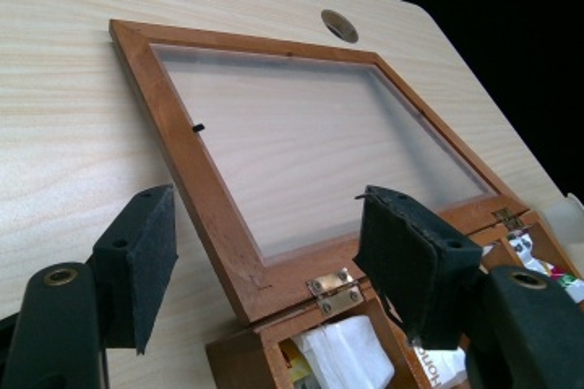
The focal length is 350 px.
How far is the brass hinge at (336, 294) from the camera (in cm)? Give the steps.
True span ≈ 1.5 cm
Edges: (327, 274), (343, 309)
Span in the image = √((343 − 327)² + (309 − 274)²) = 38 px
Distance = focal length × true span / span in the image = 350 × 1.5 / 38 = 13.8 cm
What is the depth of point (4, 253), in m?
0.143
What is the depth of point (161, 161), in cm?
19.8
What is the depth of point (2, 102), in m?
0.173
